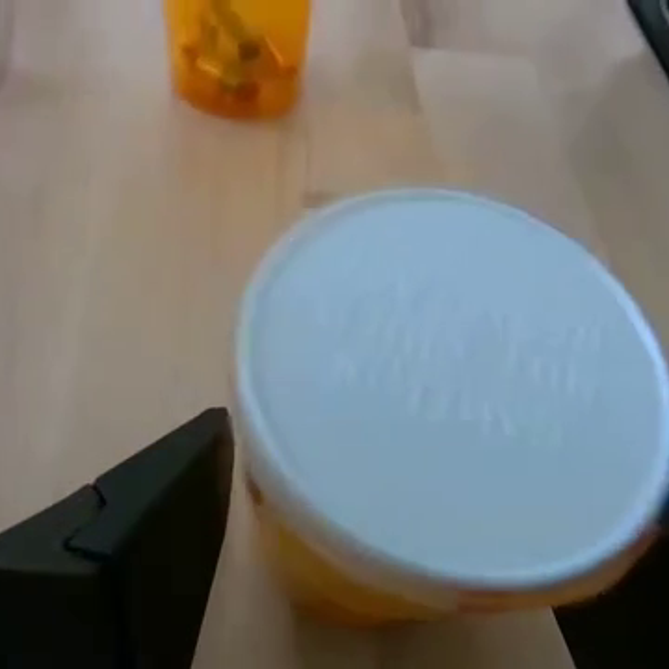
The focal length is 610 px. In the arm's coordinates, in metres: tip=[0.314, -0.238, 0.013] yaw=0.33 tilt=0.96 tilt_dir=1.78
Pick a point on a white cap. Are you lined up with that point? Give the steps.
White cap: pixel (458, 396)
Where the gripper would land if lowered straight down: (379, 445)
Error right in the image ≈ -0.003 m
Error up in the image ≈ -0.016 m (as if seen from straight overhead; perspective puts the point's pixel above the landing spot)
Image right, in the arm's axes = (cos(yaw), sin(yaw)) = (cos(0.33), sin(0.33)) = (0.946, 0.324)
Image up, in the arm's axes = (-sin(yaw), cos(yaw)) = (-0.324, 0.946)
Move = error right · image right + error up · image up = -0.003 · (0.946, 0.324) + (-0.016) · (-0.324, 0.946) = (0.002, -0.016) m
New position = tip + move = (0.314, -0.238) + (0.002, -0.016) = (0.316, -0.254) m
Length of the move = √(0.002² + (-0.016)²) = 0.016 m
Lined up (within 0.02 m)? 0.016 < 0.02, so yes
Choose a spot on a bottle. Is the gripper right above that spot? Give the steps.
Bottle: pixel (235, 38)
Where the gripper would land if lowered straight down: (379, 445)
Error right in the image ≈ -0.035 m
Error up in the image ≈ 0.109 m
Image right, in the arm's axes = (cos(yaw), sin(yaw)) = (cos(0.33), sin(0.33)) = (0.946, 0.324)
Image up, in the arm's axes = (-sin(yaw), cos(yaw)) = (-0.324, 0.946)
Move = error right · image right + error up · image up = -0.035 · (0.946, 0.324) + 0.109 · (-0.324, 0.946) = (-0.068, 0.092) m
New position = tip + move = (0.314, -0.238) + (-0.068, 0.092) = (0.246, -0.146) m
Length of the move = √((-0.068)² + 0.092²) = 0.114 m
Lined up (within 0.02 m)? 0.114 ≥ 0.02, so no
